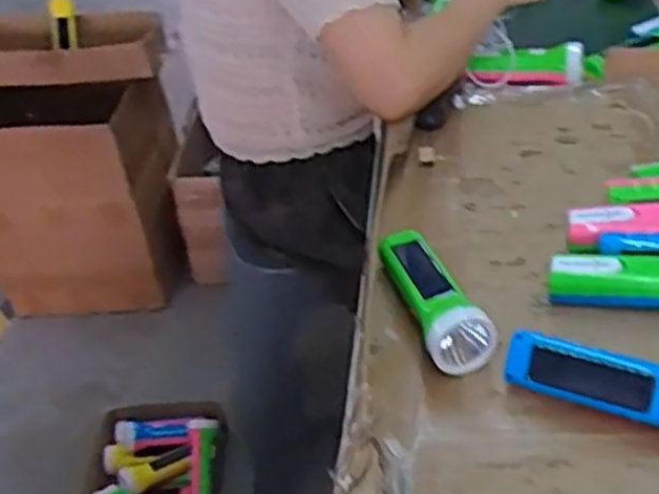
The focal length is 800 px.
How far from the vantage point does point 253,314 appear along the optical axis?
61.33 inches

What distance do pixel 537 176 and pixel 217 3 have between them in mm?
419

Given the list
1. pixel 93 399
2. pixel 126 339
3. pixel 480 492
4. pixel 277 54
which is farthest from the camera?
pixel 126 339

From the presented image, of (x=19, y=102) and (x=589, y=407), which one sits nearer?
(x=589, y=407)

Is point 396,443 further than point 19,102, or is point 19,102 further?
point 19,102

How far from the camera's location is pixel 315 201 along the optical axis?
3.567 ft

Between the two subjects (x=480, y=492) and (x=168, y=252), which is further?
(x=168, y=252)

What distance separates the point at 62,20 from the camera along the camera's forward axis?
1.730 metres

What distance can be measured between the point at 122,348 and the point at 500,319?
1213 millimetres

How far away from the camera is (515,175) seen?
0.836 metres

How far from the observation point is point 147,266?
5.920 ft

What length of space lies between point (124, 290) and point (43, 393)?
29.6 centimetres

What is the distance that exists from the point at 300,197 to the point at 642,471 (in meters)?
0.656

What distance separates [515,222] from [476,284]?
0.369 feet

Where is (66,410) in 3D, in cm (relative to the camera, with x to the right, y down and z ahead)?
(-48.4, 31.0, 156.0)

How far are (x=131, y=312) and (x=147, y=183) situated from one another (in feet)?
0.973

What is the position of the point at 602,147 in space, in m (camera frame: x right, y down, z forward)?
(0.303, -0.110, 0.862)

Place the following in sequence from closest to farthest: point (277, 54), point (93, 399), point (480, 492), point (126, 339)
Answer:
point (480, 492)
point (277, 54)
point (93, 399)
point (126, 339)

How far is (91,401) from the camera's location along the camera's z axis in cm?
155.8

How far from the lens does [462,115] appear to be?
3.097 ft

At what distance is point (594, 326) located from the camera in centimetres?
64.8

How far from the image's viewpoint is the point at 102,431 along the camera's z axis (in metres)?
1.472

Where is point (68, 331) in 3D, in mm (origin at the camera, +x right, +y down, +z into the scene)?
(-537, 183, 1760)
